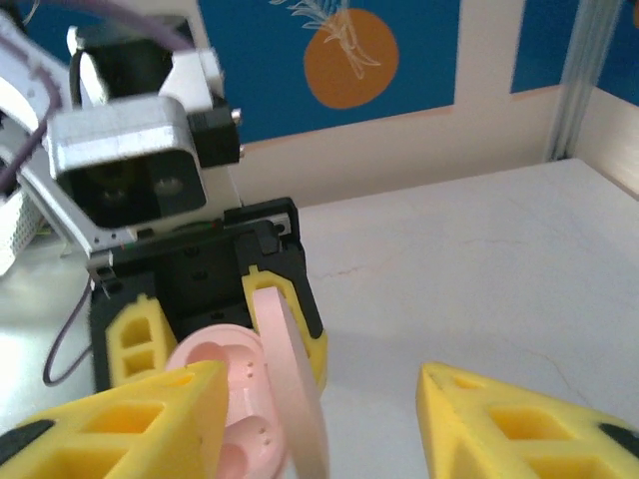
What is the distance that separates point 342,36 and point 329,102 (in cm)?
11.0

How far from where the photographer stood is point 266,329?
0.11 metres

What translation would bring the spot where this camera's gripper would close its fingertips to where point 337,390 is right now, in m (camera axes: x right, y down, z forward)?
(0.023, 0.147, 0.374)

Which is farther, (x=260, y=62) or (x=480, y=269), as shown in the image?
(x=260, y=62)

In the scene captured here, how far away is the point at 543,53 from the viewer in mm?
698

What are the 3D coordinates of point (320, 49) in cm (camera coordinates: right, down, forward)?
(0.6, -31.5, 64.7)

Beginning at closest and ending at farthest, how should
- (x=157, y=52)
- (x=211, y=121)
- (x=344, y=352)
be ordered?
(x=211, y=121)
(x=157, y=52)
(x=344, y=352)

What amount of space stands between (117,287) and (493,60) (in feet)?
2.45

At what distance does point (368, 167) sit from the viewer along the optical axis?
797mm

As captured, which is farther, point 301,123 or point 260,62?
point 301,123

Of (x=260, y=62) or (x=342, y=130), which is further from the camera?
(x=342, y=130)

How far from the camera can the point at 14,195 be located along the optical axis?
0.75 meters

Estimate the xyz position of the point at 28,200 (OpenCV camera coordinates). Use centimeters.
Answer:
(-58.0, -7.9, 77.9)

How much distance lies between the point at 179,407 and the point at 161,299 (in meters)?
0.10

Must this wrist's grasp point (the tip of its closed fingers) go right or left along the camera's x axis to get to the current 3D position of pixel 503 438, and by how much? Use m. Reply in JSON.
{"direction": "right", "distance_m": 0.027}

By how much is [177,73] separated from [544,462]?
153 millimetres

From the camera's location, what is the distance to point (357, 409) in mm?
446

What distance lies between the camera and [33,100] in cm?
28.8

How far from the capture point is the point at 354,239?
26.65 inches

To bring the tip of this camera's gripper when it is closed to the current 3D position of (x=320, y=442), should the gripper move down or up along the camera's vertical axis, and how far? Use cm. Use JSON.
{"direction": "down", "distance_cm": 1.9}

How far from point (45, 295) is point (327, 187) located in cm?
55.2

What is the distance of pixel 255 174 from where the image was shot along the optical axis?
2.538 ft

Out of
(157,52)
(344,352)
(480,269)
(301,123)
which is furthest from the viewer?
(301,123)

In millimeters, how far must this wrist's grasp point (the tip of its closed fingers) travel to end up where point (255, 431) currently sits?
50

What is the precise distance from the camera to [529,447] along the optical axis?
0.06 metres

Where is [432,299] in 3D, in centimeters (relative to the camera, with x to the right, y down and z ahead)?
(16.2, 8.5, 55.1)

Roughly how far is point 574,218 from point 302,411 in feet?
2.27
